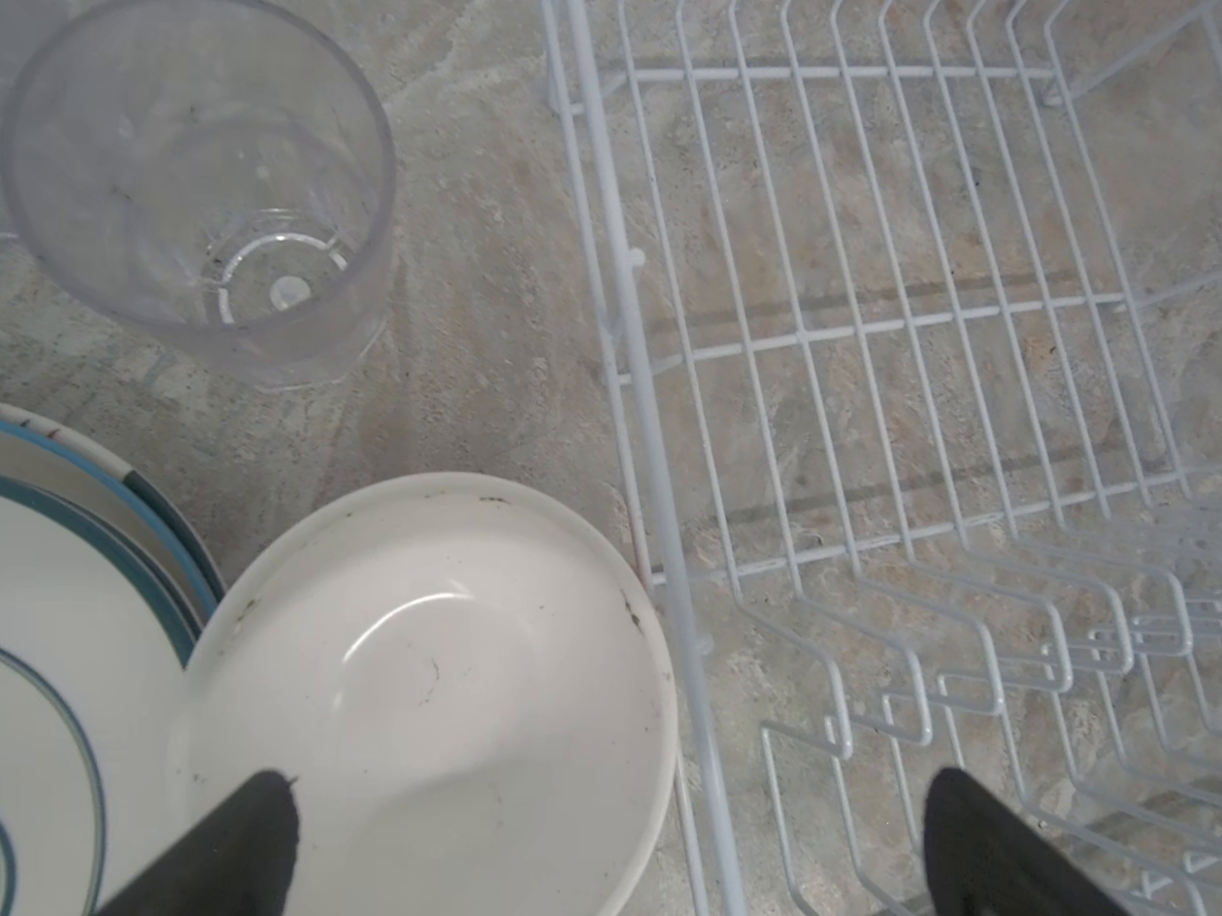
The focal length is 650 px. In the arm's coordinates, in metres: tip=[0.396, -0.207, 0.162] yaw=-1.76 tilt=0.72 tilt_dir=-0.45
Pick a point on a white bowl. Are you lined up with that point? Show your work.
White bowl: at (439, 691)
Spot straight below the gripper: (520, 692)
Gap right in the image: about -0.025 m
Gap up in the image: about 0.000 m
Image right, in the arm's axes = (cos(yaw), sin(yaw)) = (cos(-1.76), sin(-1.76)) = (-0.188, -0.982)
Image up, in the arm's axes = (-sin(yaw), cos(yaw)) = (0.982, -0.188)
Move = gap right * image right + gap up * image up = -0.025 * (-0.188, -0.982) + 0.000 * (0.982, -0.188) = (0.005, 0.025) m
Target = tip + move = (0.396, -0.207) + (0.005, 0.025) = (0.401, -0.182) m
Distance to move = sqrt(0.005^2 + 0.025^2) = 0.025 m
Lined up (within 0.02 m)? 0.025 >= 0.02, so no
